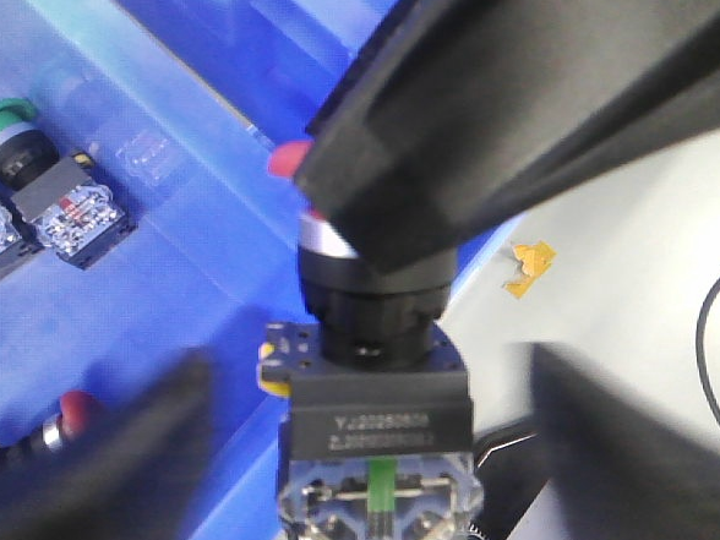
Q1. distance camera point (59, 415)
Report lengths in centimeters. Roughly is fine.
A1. 25 cm

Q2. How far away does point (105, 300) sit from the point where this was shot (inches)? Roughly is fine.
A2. 11 in

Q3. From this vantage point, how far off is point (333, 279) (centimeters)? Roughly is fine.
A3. 10 cm

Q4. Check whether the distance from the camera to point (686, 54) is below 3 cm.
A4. No

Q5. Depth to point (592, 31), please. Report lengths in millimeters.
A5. 61 mm

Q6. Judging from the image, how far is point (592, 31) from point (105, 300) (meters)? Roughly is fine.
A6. 0.26 m

